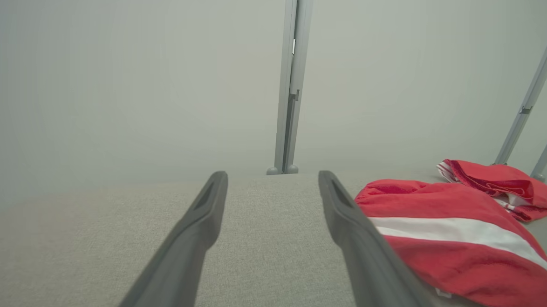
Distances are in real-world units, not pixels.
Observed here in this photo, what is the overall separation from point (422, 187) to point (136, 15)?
2.267 ft

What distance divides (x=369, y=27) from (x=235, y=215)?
0.67m

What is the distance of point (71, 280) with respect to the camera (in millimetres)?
212

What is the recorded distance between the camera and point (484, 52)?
0.76m

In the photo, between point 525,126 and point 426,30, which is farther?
point 525,126

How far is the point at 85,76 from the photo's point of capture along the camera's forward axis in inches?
22.39

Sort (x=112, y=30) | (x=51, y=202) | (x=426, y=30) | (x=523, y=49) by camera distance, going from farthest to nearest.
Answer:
(x=523, y=49)
(x=426, y=30)
(x=112, y=30)
(x=51, y=202)

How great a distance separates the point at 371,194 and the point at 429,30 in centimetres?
70.7

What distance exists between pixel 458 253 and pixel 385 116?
66.5 cm

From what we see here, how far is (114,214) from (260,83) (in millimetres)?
495

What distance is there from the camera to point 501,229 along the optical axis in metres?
0.23

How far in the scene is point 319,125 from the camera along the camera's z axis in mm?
768

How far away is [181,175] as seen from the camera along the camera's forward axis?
0.72 metres

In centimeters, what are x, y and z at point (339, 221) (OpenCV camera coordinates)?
(2.3, 2.4, 7.9)

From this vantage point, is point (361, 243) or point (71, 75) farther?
point (71, 75)

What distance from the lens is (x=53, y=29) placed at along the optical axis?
0.52m

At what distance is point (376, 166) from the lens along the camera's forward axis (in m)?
0.87

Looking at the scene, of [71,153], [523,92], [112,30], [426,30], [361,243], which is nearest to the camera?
[361,243]

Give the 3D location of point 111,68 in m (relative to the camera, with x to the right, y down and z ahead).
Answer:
(-0.408, -0.214, 0.576)

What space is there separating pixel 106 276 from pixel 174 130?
501 mm

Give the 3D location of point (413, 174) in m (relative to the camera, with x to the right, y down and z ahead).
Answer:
(0.317, 0.047, 0.504)

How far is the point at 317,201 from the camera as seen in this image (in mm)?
365

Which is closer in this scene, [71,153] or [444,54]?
[71,153]
